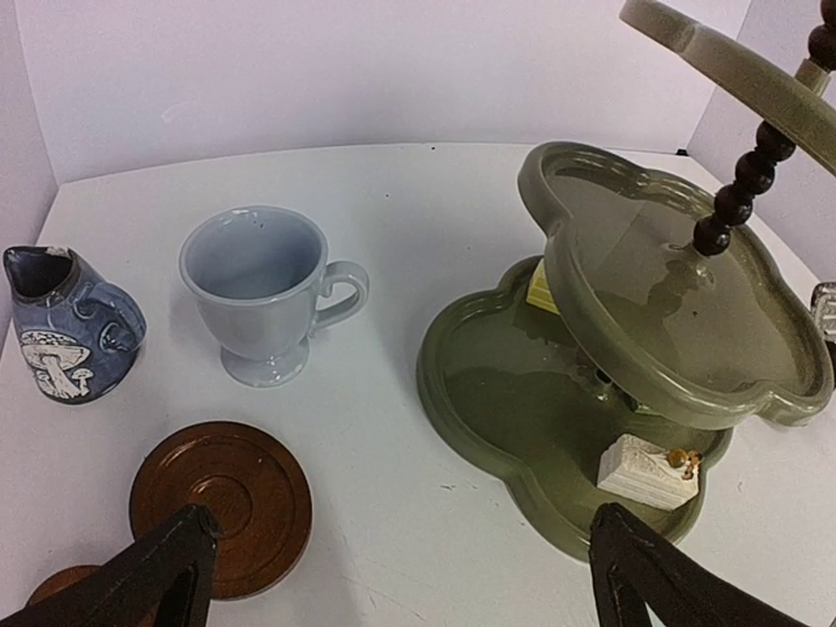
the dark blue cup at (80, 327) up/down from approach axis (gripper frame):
0.9 inches down.
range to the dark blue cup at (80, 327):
9.0 inches.
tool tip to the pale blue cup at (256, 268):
9.2 inches.
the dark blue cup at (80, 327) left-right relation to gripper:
Left.
